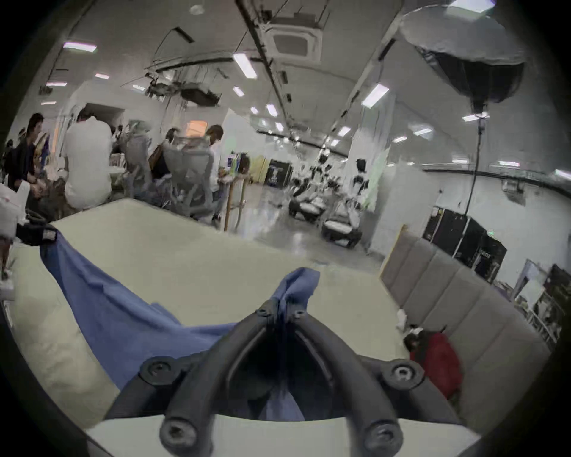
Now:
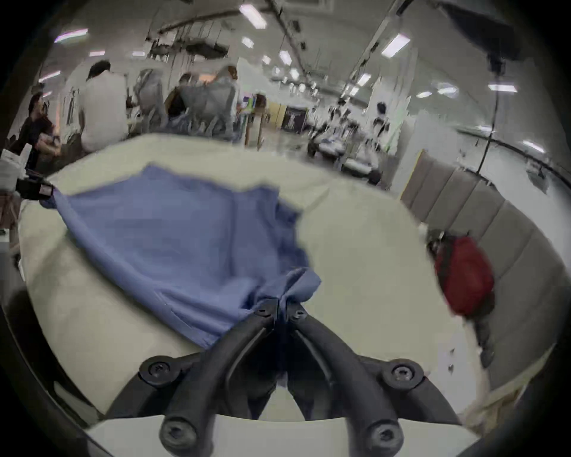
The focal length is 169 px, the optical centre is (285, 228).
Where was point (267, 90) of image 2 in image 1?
[253, 144]
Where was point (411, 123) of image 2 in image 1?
[390, 174]
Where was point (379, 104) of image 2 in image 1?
[359, 161]
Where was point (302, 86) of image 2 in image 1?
[286, 139]
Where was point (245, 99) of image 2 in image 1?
[229, 161]
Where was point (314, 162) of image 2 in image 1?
[294, 226]
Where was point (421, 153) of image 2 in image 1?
[402, 229]
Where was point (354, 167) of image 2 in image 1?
[334, 228]
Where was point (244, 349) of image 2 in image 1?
on the gripper
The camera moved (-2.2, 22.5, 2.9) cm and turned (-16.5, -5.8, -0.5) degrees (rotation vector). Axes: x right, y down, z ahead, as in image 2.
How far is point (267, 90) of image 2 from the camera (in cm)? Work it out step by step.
Match in image 1: (253, 144)
Lens distortion: too large to triangulate
Depth ≈ 544.4 cm
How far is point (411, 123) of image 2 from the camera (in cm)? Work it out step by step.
Match in image 1: (390, 174)
Lens distortion: too large to triangulate
Depth ≈ 204.7 cm
